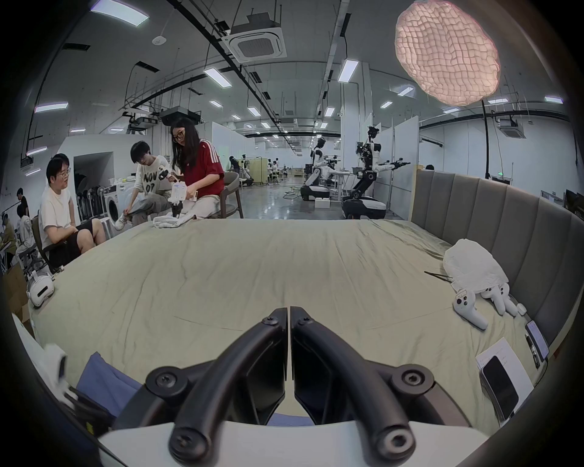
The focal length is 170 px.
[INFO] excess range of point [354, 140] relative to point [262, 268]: 4.46 metres
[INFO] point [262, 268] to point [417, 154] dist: 2.70 metres
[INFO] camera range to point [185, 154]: 1.09 metres
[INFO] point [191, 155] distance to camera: 1.09 metres
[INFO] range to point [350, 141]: 5.01 metres
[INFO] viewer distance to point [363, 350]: 0.25 metres
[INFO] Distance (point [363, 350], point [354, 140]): 6.08 metres
